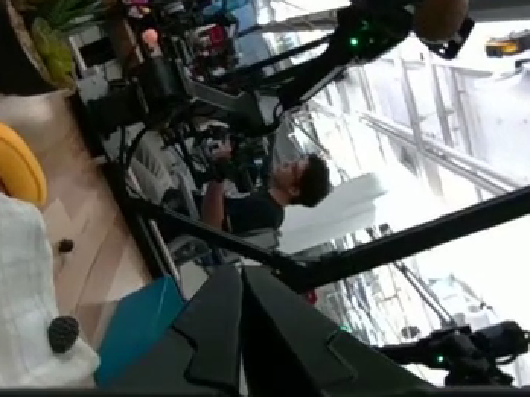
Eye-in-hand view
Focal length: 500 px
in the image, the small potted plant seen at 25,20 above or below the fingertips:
above
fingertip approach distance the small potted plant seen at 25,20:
40 cm
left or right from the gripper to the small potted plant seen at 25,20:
left
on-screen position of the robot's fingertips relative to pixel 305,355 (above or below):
above
